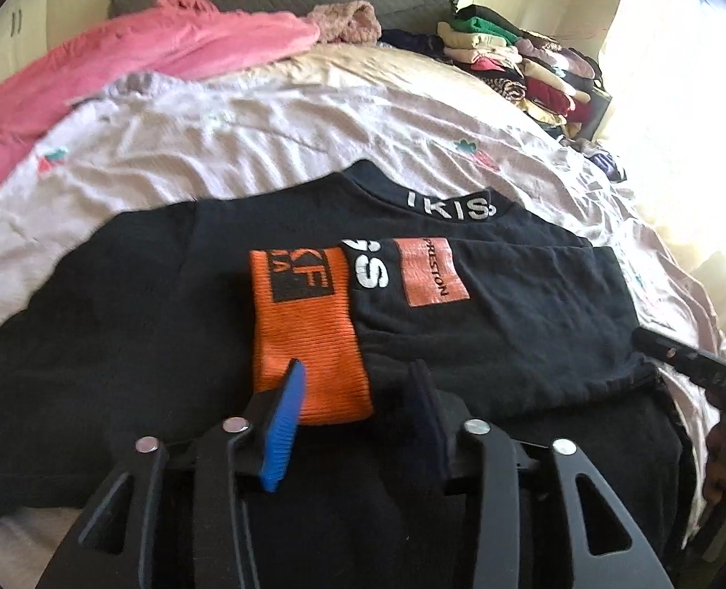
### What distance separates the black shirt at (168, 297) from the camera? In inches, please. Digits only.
4.9

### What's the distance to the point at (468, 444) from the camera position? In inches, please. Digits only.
2.8

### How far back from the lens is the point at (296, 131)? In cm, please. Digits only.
25.9

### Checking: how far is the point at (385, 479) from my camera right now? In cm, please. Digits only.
10.7

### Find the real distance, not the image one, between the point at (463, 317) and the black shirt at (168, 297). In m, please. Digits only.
0.155

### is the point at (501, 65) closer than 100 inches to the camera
Yes.

